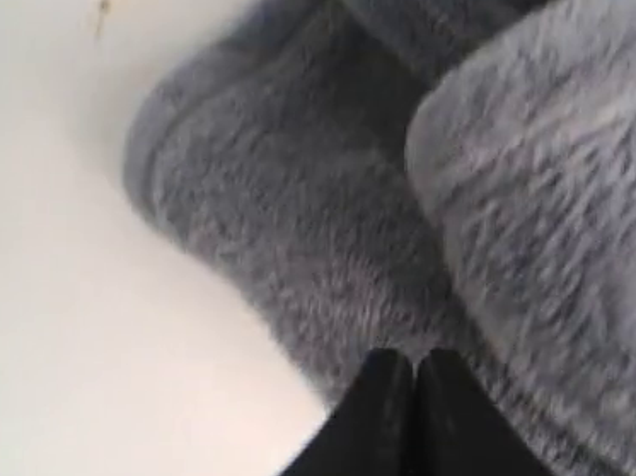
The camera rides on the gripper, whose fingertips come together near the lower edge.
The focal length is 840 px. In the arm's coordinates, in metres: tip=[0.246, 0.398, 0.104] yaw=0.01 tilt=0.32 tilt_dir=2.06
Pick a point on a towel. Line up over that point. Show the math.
Towel: at (626, 186)
Spot straight below the gripper: (461, 313)
Offset right in the image ≈ 0.029 m
Offset up in the image ≈ 0.040 m
Image right, in the arm's axes = (cos(yaw), sin(yaw)) = (cos(0.01), sin(0.01)) = (1.000, 0.010)
Image up, in the arm's axes = (-sin(yaw), cos(yaw)) = (-0.010, 1.000)
Move = offset right × image right + offset up × image up = 0.029 × (1.000, 0.010) + 0.040 × (-0.010, 1.000) = (0.029, 0.040) m
New position = tip + move = (0.246, 0.398) + (0.029, 0.040) = (0.275, 0.438) m
Length of the move = √(0.029² + 0.040²) = 0.049 m
Lined up already (within 0.02 m)? 0.049 ≥ 0.02, so no
